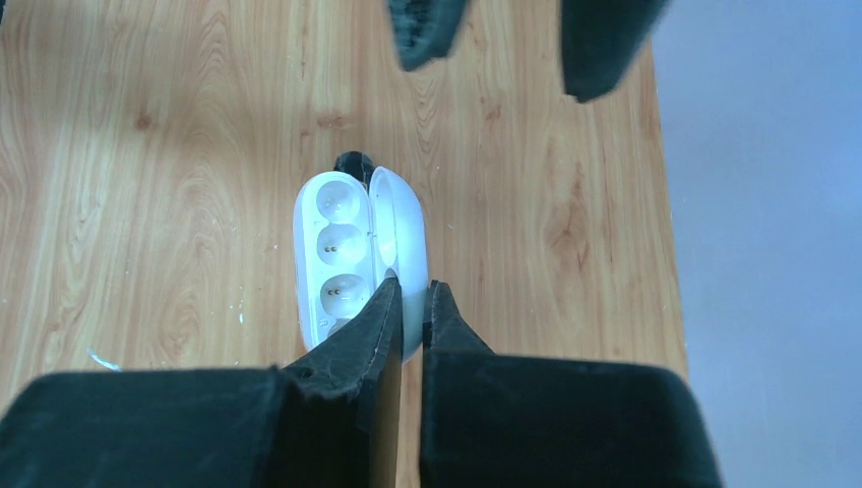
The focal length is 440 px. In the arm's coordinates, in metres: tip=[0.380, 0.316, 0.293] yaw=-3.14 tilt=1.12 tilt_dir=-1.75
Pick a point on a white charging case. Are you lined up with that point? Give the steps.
White charging case: pixel (357, 224)
Spot straight below the gripper: (321, 321)
Offset right in the image ≈ -0.019 m (as if seen from straight overhead; perspective puts the point's pixel right of the landing spot)
Offset up in the image ≈ 0.023 m
Image right, in the arm's axes = (cos(yaw), sin(yaw)) = (cos(-3.14), sin(-3.14)) = (-1.000, -0.002)
Image up, in the arm's axes = (-sin(yaw), cos(yaw)) = (0.002, -1.000)
Move = offset right × image right + offset up × image up = -0.019 × (-1.000, -0.002) + 0.023 × (0.002, -1.000) = (0.019, -0.023) m
Target = tip + move = (0.380, 0.316) + (0.019, -0.023) = (0.399, 0.293) m
Length of the move = √(0.019² + (-0.023)²) = 0.030 m
Lined up (within 0.02 m)? 0.030 ≥ 0.02, so no
